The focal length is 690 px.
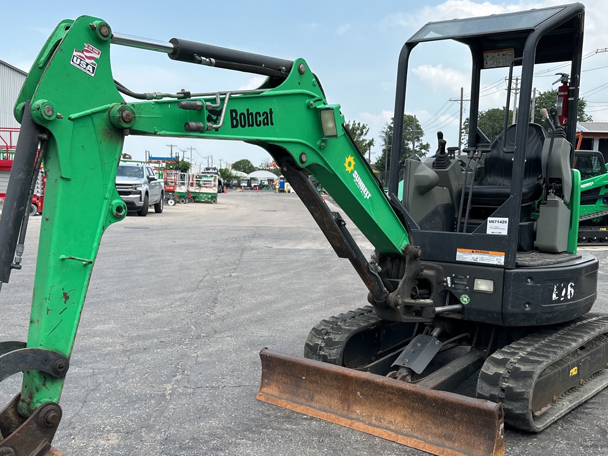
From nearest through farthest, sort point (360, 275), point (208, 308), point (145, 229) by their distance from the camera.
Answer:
point (360, 275)
point (208, 308)
point (145, 229)

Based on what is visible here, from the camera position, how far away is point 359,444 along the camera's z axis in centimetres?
447

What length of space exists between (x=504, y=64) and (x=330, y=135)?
2.31 metres

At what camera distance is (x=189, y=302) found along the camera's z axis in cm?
929

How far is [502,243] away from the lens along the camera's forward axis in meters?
4.94

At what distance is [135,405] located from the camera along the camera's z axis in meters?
5.16

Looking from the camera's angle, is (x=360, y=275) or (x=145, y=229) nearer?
(x=360, y=275)

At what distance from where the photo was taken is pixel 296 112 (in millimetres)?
4165

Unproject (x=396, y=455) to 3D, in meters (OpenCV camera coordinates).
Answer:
(0.59, 1.45, 4.32)

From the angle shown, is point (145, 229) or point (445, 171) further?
point (145, 229)

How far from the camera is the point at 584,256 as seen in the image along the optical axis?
5.93 m

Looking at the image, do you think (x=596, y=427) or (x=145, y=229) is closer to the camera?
(x=596, y=427)

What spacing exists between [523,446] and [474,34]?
9.71 feet

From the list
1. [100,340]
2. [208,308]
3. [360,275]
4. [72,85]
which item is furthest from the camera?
[208,308]

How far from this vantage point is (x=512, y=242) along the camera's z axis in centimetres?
490

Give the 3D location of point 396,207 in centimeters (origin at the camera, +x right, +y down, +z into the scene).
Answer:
(67, -14, 505)

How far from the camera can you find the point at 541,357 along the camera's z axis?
190 inches

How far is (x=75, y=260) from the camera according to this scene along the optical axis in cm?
300

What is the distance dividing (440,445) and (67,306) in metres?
2.56

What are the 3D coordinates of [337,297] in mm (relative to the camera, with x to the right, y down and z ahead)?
(476, 997, 9870)

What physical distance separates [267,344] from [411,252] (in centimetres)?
248

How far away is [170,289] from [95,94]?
7.39m

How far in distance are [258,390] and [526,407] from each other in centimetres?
211
